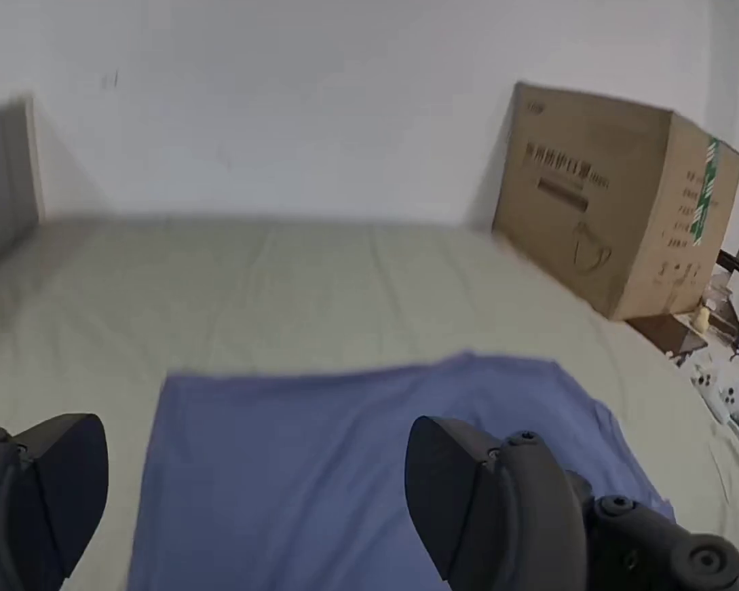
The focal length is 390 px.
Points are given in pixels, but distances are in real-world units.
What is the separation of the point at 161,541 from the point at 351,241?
83.6 centimetres

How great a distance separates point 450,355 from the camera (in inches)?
25.05

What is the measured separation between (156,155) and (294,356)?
0.76 m

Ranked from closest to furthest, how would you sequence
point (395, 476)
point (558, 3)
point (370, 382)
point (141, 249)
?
point (395, 476), point (370, 382), point (141, 249), point (558, 3)

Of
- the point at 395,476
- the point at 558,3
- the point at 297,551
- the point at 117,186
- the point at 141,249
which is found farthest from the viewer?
the point at 558,3

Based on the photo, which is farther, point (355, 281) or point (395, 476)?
point (355, 281)

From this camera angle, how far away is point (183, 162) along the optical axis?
94.9cm

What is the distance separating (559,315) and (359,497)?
648mm

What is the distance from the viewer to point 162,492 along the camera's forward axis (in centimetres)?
32.6

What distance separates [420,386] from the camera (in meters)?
0.55

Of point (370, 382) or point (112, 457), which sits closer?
point (112, 457)

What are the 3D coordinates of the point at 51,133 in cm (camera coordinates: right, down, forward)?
(-89.1, -46.1, 76.7)

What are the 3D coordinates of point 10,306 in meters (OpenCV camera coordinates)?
(-0.624, 0.041, 0.477)

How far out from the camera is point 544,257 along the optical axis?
1.11 m

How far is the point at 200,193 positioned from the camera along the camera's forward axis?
1.01m

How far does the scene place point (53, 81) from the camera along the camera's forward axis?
697 millimetres

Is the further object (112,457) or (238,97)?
(238,97)

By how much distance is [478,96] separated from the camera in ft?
3.64

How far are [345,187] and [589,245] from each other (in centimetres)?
71.5

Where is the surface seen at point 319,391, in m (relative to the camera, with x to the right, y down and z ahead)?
(-0.063, 0.130, 0.514)

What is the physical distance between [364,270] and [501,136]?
2.414 ft

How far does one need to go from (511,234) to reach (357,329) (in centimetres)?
82.6

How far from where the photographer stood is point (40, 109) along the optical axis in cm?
72.0
